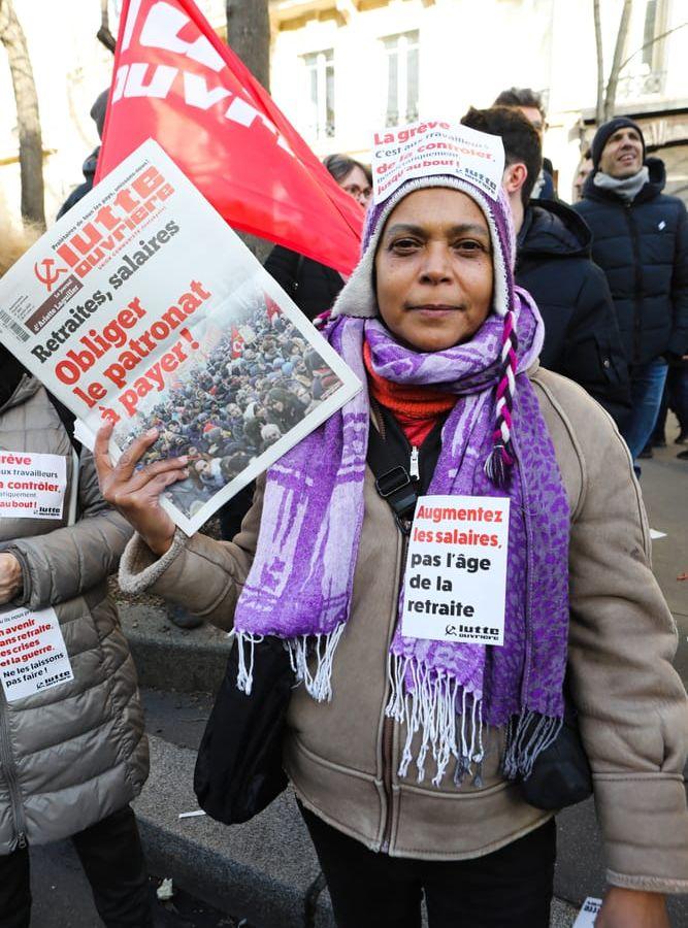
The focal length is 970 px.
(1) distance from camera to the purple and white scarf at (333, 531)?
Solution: ~114.7 centimeters
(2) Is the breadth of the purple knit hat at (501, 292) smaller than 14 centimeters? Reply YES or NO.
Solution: NO
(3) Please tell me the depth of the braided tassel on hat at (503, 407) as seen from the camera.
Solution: ~112.6 centimeters
